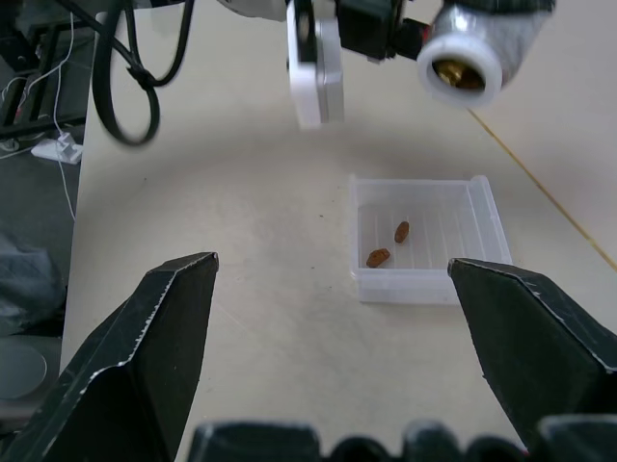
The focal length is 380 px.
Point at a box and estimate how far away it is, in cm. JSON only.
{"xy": [453, 217], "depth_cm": 30.5}
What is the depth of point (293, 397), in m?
0.235
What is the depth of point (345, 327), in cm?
26.1
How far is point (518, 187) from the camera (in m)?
0.323
